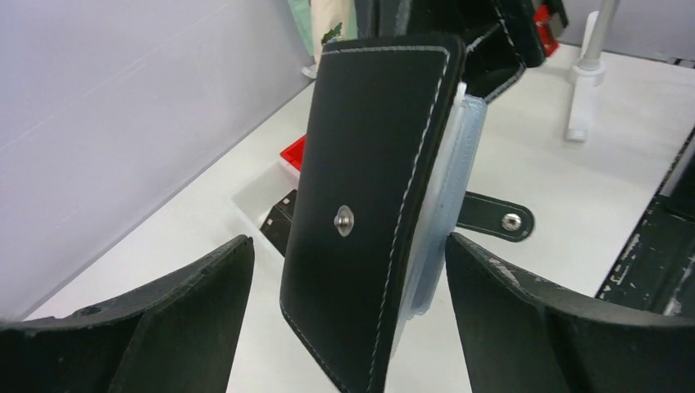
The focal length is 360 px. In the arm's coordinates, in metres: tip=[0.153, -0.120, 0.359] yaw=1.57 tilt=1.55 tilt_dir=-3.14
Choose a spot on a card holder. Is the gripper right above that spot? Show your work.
Card holder: at (387, 81)
Spot straight below the gripper: (348, 241)
Offset right in the picture ≈ 0.030 m
Offset up in the picture ≈ 0.016 m
Picture right, in the arm's axes = (cos(yaw), sin(yaw)) = (cos(1.57), sin(1.57)) = (0.001, 1.000)
Picture up, in the arm's axes = (-sin(yaw), cos(yaw)) = (-1.000, 0.001)
Move = offset right × picture right + offset up × picture up = 0.030 × (0.001, 1.000) + 0.016 × (-1.000, 0.001) = (-0.016, 0.030) m
Target = tip + move = (0.153, -0.120) + (-0.016, 0.030) = (0.137, -0.090) m
Length of the move = √((-0.016)² + 0.030²) = 0.034 m
Lined up (within 0.02 m)? 0.034 ≥ 0.02, so no
